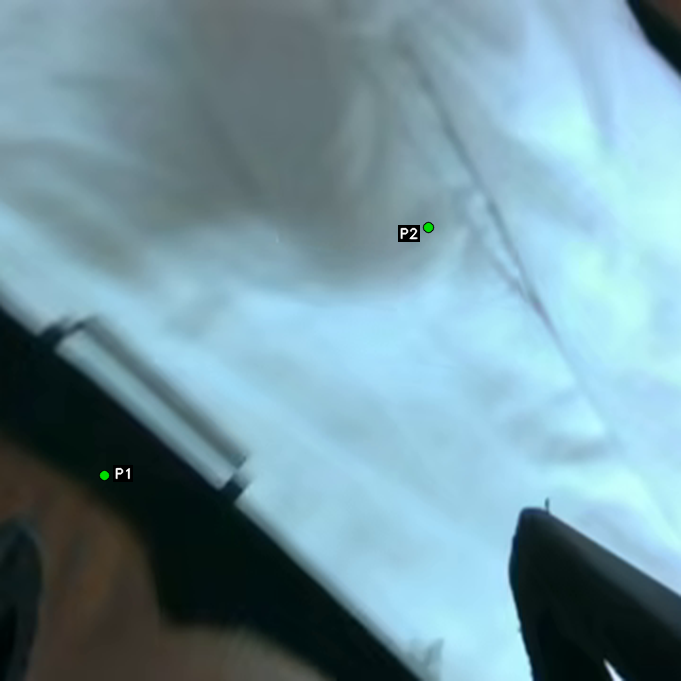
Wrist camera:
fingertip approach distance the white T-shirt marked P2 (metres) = 0.133
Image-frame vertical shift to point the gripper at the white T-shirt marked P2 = up
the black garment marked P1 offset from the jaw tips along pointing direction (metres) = 0.125
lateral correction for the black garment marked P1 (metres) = left: 0.066
